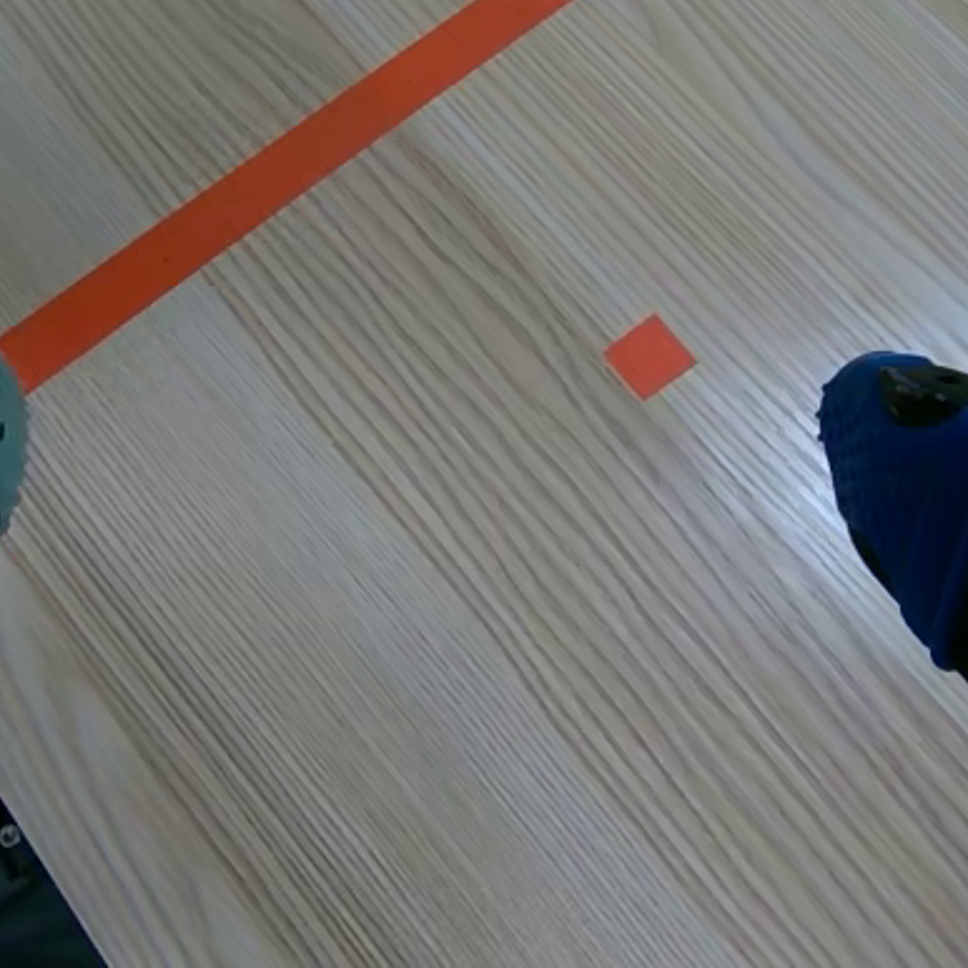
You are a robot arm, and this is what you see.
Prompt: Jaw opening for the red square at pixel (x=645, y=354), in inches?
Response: 0.8in

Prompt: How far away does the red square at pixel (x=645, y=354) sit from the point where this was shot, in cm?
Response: 28.5cm

